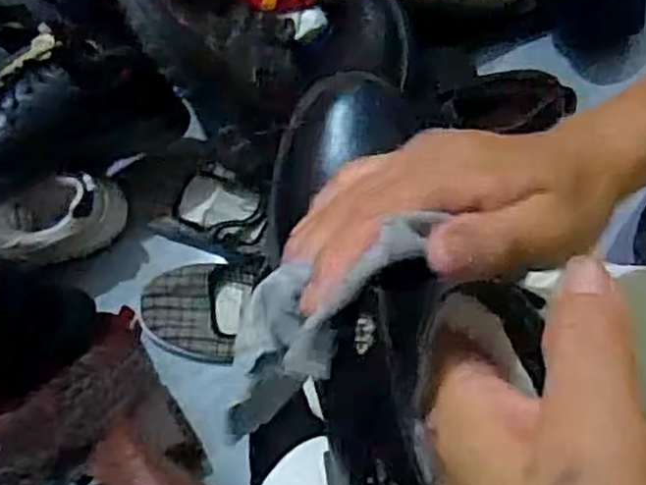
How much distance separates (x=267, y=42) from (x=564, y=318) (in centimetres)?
61.4

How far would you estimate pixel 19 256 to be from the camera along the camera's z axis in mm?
749

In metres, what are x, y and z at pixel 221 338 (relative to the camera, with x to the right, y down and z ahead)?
(-0.099, 0.088, 0.786)

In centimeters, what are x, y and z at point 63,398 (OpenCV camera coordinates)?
(-23.1, 13.1, 72.9)

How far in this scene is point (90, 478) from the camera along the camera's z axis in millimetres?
730

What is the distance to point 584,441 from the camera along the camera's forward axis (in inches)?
7.22

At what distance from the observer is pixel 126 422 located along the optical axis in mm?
739

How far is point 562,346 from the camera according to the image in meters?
0.197

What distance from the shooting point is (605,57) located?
832 mm

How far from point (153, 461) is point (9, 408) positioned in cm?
13.9

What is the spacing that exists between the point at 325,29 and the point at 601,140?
1.807ft

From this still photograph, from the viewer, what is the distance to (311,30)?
793mm

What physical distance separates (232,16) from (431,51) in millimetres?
231

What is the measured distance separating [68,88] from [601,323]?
1.997ft

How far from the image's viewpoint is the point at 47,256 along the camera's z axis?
784 millimetres

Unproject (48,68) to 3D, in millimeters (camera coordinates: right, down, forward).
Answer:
(-252, -166, 684)

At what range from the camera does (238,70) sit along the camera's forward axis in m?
0.722
